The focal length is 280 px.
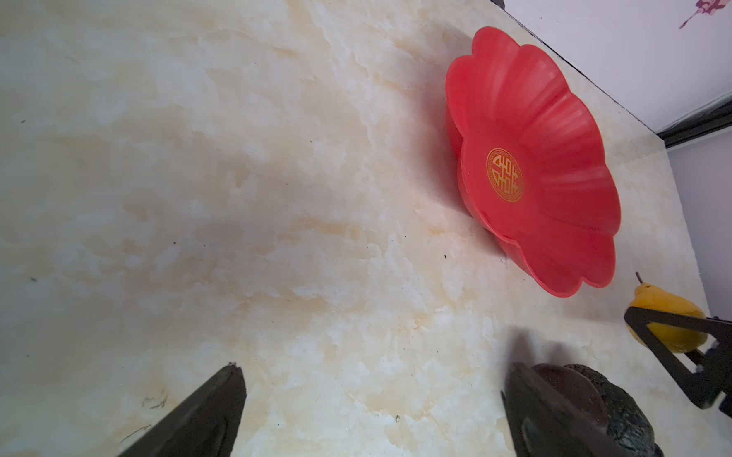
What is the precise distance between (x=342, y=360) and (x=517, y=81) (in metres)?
0.32

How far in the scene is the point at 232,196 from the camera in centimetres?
17.3

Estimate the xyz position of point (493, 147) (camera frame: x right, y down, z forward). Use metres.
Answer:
(0.140, -0.083, 0.302)

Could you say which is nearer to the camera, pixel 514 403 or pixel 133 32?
pixel 514 403

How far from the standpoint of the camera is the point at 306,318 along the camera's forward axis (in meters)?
0.18

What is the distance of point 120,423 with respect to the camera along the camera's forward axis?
0.13 m

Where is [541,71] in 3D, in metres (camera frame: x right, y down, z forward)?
(0.195, -0.164, 0.305)

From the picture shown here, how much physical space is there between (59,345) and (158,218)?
65mm

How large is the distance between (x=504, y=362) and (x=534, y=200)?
0.568 ft

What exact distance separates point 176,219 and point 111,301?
0.05 m

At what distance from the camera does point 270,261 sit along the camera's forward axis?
175mm

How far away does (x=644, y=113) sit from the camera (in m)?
0.60

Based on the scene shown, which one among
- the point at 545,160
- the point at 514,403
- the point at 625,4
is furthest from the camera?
the point at 625,4

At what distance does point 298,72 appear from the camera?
213mm

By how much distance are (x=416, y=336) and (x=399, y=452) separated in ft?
0.23

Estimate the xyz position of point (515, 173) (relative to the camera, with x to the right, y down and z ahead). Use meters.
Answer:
(0.168, -0.058, 0.310)

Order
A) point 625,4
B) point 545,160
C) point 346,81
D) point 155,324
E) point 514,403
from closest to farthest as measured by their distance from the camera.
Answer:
point 514,403 → point 155,324 → point 346,81 → point 545,160 → point 625,4

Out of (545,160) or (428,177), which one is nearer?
(428,177)

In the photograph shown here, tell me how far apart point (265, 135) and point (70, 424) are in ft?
0.54

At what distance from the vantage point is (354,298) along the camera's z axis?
0.20 meters

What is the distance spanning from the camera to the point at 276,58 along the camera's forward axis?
8.15 inches

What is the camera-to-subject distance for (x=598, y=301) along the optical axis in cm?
33.9
